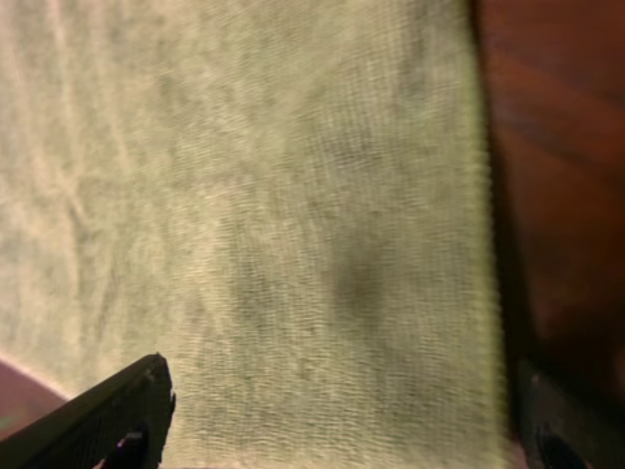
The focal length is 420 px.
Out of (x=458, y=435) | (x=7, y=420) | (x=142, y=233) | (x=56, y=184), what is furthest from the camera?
(x=7, y=420)

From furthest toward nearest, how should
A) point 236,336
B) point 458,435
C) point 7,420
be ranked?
point 7,420, point 236,336, point 458,435

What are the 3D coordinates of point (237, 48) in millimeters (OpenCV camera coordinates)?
(-23, -58, 133)

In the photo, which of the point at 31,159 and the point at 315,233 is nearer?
the point at 315,233

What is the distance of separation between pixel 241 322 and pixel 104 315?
0.088 m

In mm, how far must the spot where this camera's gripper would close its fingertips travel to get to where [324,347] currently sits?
32

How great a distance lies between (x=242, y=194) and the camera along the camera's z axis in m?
0.140

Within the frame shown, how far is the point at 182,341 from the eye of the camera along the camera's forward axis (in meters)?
0.164

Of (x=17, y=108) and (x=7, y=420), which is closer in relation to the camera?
(x=17, y=108)

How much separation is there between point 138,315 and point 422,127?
141 mm

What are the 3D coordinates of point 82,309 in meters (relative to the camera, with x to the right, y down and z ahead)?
(-0.109, 0.036, 0.207)

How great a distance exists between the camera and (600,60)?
0.080m

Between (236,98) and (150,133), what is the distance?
0.151 feet

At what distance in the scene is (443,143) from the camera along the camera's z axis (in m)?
0.101

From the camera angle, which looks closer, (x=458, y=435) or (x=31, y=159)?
(x=458, y=435)

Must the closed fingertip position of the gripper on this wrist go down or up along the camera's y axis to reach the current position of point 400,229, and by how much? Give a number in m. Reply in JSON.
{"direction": "up", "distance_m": 0.036}

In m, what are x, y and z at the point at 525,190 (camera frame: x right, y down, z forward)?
(0.048, -0.010, 0.092)

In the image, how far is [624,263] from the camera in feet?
0.271

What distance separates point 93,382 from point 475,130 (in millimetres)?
207

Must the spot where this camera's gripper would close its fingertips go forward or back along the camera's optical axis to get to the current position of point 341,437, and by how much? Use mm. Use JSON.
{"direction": "forward", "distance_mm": 31}

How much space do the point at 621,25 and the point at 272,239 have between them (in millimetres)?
101

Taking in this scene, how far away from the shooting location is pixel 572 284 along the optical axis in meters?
0.088

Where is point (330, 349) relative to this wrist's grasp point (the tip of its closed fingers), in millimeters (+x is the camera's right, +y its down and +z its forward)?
(0, 0, 31)

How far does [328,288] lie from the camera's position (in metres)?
0.124

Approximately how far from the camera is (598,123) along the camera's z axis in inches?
3.23

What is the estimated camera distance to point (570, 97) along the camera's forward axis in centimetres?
8.4

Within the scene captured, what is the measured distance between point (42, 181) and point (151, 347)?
10.6 cm
